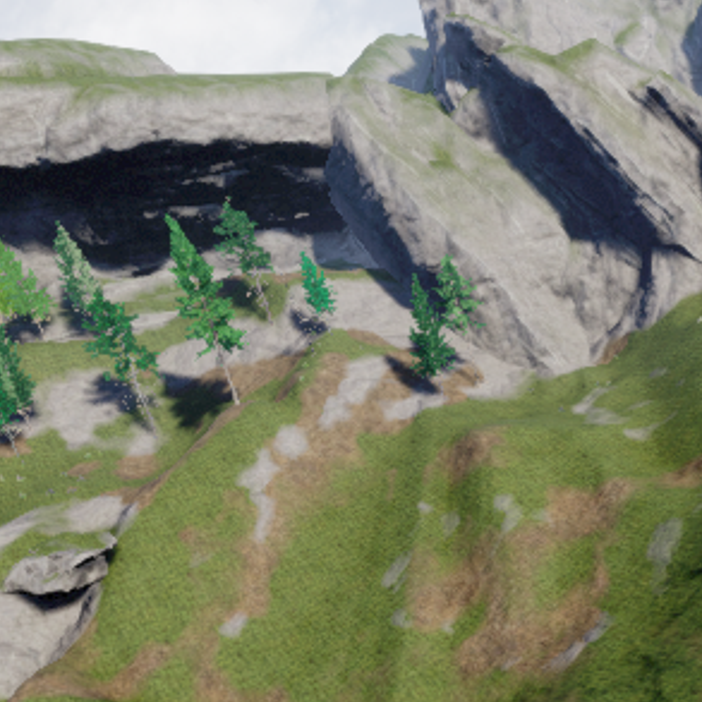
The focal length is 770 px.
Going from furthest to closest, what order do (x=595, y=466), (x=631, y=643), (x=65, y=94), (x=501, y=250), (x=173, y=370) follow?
(x=65, y=94) > (x=173, y=370) > (x=501, y=250) > (x=595, y=466) > (x=631, y=643)

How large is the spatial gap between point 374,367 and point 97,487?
25976mm

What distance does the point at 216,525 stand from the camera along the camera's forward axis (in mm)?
60045

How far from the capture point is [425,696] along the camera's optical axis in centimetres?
4280

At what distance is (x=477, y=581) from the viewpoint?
161 feet

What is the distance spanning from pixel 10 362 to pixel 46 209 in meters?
20.3

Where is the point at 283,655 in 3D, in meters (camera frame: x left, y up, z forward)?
(4.45, -20.10, 49.88)

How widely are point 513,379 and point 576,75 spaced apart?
32370 mm

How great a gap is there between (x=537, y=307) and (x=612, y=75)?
24.7 meters

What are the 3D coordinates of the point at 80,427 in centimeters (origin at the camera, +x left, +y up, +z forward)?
(2471, -785, 7851)

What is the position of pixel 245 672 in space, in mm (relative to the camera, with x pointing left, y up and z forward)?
(6823, -20837, 49234)

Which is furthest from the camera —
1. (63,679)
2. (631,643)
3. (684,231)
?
(684,231)

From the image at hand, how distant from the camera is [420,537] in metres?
54.2

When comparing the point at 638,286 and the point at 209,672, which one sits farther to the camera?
the point at 638,286

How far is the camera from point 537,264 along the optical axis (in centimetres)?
7969

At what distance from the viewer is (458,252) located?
78.2 metres

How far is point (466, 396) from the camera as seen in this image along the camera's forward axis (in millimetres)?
70359

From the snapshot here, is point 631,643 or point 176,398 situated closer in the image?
point 631,643

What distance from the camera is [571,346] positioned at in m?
75.0

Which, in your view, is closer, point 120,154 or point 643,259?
point 643,259

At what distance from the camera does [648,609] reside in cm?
4019

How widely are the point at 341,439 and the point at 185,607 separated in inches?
765

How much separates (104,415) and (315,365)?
2134 centimetres
